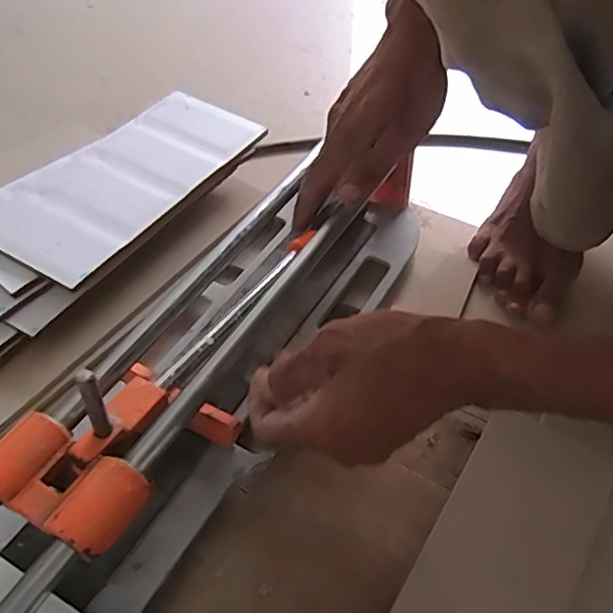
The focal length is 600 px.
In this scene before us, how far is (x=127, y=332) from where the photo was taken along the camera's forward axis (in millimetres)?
482

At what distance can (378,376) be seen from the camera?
0.319m

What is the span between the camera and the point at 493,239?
0.546 meters

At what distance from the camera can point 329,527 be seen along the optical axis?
39.1 centimetres

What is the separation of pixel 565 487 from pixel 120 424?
28.5 cm

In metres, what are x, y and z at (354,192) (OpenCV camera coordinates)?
(0.037, -0.087, 0.453)

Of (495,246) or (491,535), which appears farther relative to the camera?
(495,246)

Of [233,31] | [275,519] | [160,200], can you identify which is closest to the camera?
[275,519]

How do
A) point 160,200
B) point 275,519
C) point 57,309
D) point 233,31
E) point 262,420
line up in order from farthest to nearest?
point 233,31 → point 160,200 → point 57,309 → point 275,519 → point 262,420

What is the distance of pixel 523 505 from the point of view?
0.376 m

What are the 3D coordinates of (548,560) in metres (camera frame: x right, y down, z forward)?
(0.148, 0.155, 0.353)

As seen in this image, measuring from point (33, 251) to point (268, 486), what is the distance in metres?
0.252

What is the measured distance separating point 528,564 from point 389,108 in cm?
31.9

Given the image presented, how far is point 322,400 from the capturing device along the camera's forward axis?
0.325m

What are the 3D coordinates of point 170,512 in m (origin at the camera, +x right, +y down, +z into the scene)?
(-0.085, 0.130, 0.378)

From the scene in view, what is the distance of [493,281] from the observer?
20.87 inches

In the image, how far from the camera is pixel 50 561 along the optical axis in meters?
0.298

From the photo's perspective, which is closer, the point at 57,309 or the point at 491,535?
the point at 491,535

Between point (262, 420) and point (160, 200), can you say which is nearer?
point (262, 420)

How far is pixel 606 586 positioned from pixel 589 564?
1.5cm

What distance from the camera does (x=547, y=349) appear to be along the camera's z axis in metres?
0.316

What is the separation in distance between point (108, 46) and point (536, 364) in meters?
0.768

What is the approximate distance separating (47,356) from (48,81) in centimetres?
48.9
